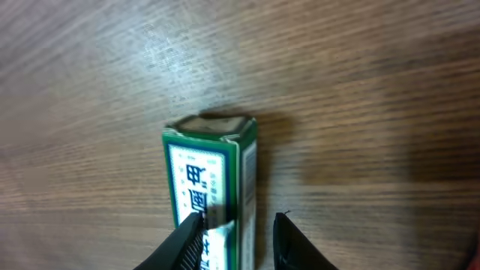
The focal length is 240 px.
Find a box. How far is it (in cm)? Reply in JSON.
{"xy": [208, 142], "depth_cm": 8.6}
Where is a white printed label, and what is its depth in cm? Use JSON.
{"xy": [197, 164], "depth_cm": 9.0}
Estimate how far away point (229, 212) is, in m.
0.092
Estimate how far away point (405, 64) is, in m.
0.079
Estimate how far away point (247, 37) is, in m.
0.095
